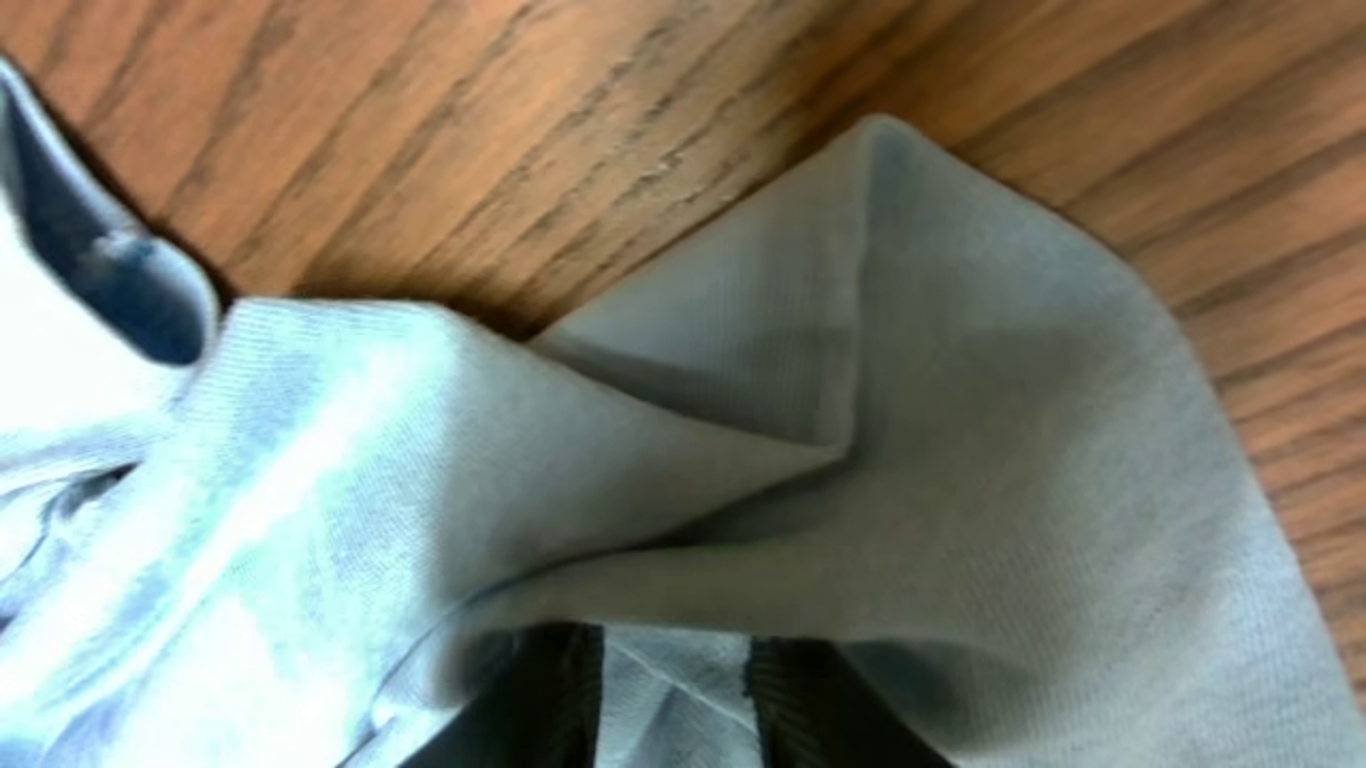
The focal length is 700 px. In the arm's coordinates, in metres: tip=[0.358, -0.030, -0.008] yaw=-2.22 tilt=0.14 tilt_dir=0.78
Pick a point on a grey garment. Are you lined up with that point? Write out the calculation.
Grey garment: pixel (876, 417)
Where the gripper would land: (675, 635)
Error right in the picture ≈ 0.022 m
Error up in the picture ≈ 0.036 m
Picture right, in the arm's axes = (cos(yaw), sin(yaw)) = (cos(-2.22), sin(-2.22)) = (-0.605, -0.797)
Picture up, in the arm's axes = (-sin(yaw), cos(yaw)) = (0.797, -0.605)
Move = error right · picture right + error up · picture up = 0.022 · (-0.605, -0.797) + 0.036 · (0.797, -0.605) = (0.015, -0.039) m
Goal = tip + move = (0.358, -0.030) + (0.015, -0.039) = (0.373, -0.069) m
Distance to move = √(0.015² + (-0.039)²) = 0.042 m
Lined up (within 0.02 m)? 0.042 ≥ 0.02, so no
